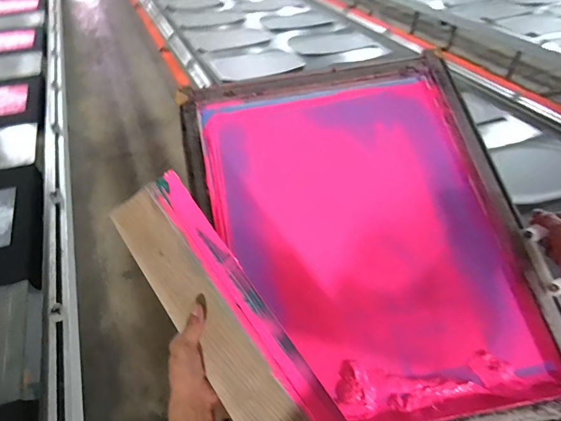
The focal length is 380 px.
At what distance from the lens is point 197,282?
1.654 feet

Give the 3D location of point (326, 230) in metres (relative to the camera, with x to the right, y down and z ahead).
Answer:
(0.079, 0.038, 0.691)

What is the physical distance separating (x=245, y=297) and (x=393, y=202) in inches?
14.20

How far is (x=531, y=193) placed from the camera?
1382 millimetres

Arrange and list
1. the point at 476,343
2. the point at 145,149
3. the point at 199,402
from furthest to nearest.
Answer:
the point at 145,149, the point at 476,343, the point at 199,402

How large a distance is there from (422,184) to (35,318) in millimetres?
935

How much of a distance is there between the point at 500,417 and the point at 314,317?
288 millimetres

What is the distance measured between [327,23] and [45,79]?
5.518ft

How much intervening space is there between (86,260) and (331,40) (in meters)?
1.765

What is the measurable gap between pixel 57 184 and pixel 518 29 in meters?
2.504

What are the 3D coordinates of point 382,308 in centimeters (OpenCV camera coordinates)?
(16.7, 16.7, 64.3)

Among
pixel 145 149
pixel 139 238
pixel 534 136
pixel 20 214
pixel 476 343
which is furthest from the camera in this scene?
pixel 145 149

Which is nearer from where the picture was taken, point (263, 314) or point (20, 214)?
point (263, 314)

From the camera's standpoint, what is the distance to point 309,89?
2.646ft

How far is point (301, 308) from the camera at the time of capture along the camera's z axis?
0.625 m

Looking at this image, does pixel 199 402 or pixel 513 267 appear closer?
pixel 199 402

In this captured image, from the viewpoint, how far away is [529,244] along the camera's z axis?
661 millimetres

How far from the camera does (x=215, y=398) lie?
17.97 inches

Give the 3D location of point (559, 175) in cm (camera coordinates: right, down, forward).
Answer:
(90.2, -10.3, 137.6)

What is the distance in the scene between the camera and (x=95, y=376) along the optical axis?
1360 mm

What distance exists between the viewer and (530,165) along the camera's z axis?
1.425m

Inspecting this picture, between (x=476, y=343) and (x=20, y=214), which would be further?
(x=20, y=214)

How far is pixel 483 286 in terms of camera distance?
0.647 m
